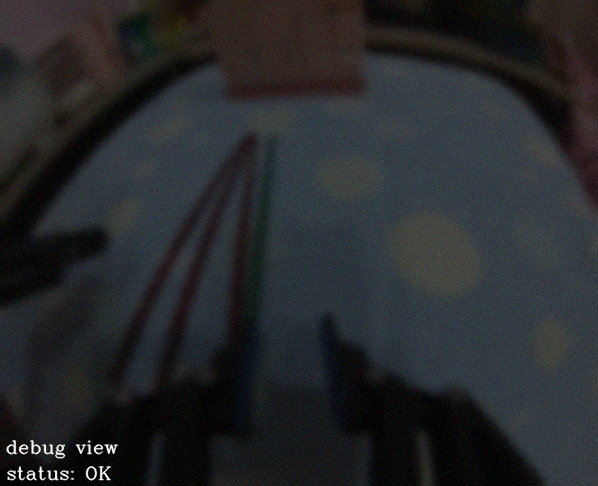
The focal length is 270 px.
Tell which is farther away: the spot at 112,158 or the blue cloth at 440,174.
spot at 112,158
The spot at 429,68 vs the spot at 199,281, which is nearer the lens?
spot at 199,281
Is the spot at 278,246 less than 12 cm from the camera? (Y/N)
N
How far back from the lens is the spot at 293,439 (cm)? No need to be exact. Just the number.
10
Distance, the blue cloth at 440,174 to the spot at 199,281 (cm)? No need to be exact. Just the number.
20
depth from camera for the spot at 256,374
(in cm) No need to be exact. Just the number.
13
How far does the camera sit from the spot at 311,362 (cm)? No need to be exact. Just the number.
13
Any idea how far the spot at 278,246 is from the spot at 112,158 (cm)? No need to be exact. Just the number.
29
